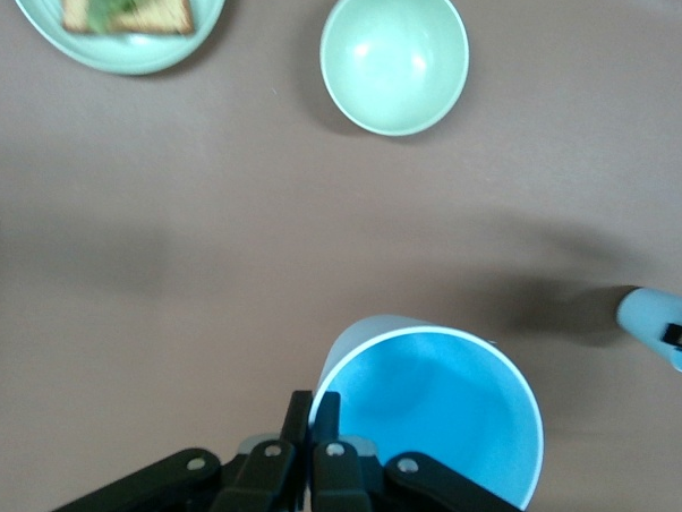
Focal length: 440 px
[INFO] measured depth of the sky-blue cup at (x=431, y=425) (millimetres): 199
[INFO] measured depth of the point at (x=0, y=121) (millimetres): 437
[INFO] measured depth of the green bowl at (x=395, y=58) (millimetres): 439
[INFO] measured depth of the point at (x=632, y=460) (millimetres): 581
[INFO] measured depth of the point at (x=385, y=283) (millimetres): 502
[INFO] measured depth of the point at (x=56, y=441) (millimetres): 515
